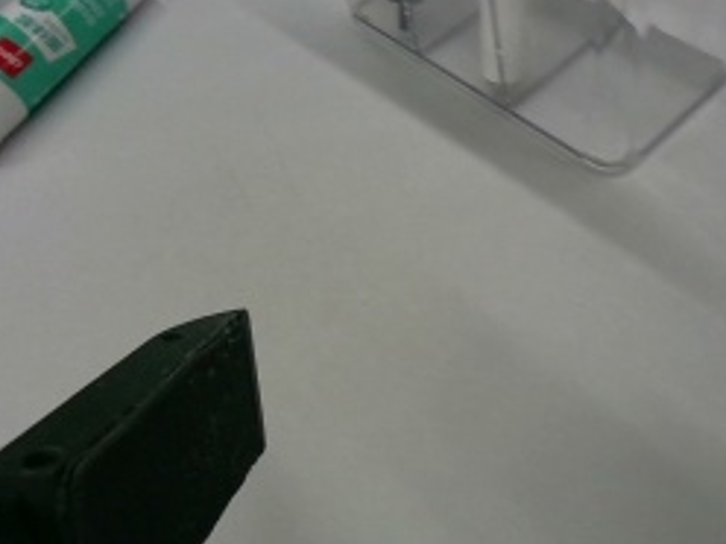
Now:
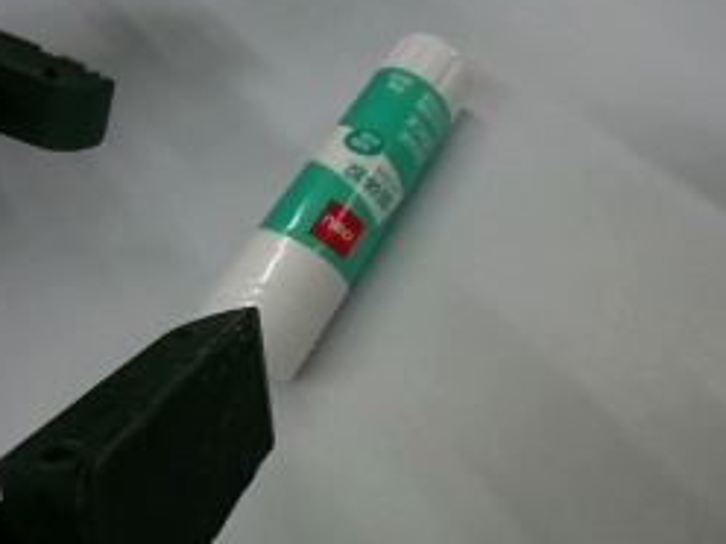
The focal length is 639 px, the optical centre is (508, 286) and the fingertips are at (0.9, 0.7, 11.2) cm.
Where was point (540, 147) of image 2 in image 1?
[195, 19]
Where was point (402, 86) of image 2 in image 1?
out of view
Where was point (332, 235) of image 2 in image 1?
[3, 61]
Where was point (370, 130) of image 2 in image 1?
out of view
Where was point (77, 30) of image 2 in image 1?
out of view
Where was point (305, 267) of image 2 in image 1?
out of view
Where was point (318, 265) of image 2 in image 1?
out of view
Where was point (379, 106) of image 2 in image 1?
out of view
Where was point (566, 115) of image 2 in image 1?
out of view
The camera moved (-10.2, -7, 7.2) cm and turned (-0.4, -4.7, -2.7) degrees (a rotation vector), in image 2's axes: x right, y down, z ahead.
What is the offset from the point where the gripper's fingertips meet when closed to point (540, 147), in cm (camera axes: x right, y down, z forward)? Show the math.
In image 1: (195, 19)
Lens distortion: small
Without the rotation = (195, 19) rotated by (0.4, 4.7, 2.7) degrees = (269, 10)
Disparity in x = 269 - 540 = -271 px
Pixels from centre = 269 - 508 = -239 px
Depth = (focal length · move right - pixels from centre · move ahead) / disparity = (639 · (-10.2) - (-239) · 7.2) / (-271) = (-6517.8 - (-1720.8)) / (-271) = -4797 / (-271) = 17.7 cm
Right of the camera = (x - centre x) · depth / focal length = (540 - 508) · 17.7 / 639 = 0.9 cm
Down from the camera = (y - centre y) · depth / focal length = (147 - 286) · 17.7 / 639 = -3.9 cm
Offset = (right, down, depth) - fingertips = (0.9, -3.9, 17.7) - (0.9, 0.7, 11.2) = (0.0, -4.6, 6.5) cm
Between the fingers? no
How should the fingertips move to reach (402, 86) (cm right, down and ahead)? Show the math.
In image 1: out of view, so can't triangulate
Estimated depth ≈ 16.2 cm
Right of the camera = (x - centre x) · depth / focal length = (402 - 508) · 16.2 / 639 = -2.7 cm
Down from the camera = (y - centre y) · depth / focal length = (86 - 286) · 16.2 / 639 = -5.1 cm
Offset = (right, down, depth) - fingertips = (-2.7, -5.1, 16.2) - (0.9, 0.7, 11.2) = (-3.6, -5.8, 5.0) cm
Between the fingers? no
